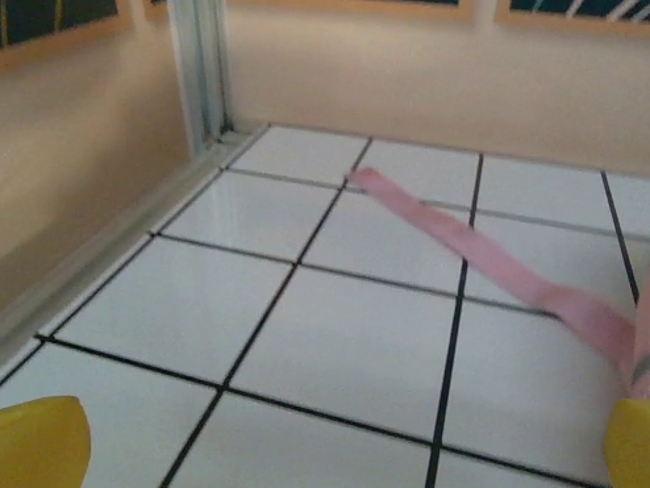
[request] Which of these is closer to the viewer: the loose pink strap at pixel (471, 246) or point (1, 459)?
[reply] Point (1, 459).
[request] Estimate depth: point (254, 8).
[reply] 0.48 m.
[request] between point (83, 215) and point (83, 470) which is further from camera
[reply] Point (83, 215).
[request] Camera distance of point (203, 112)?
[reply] 0.52 m.
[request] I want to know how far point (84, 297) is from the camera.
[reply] 0.30 m.
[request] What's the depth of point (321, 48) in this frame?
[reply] 0.48 m.
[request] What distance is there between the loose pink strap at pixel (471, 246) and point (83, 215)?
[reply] 0.27 m.
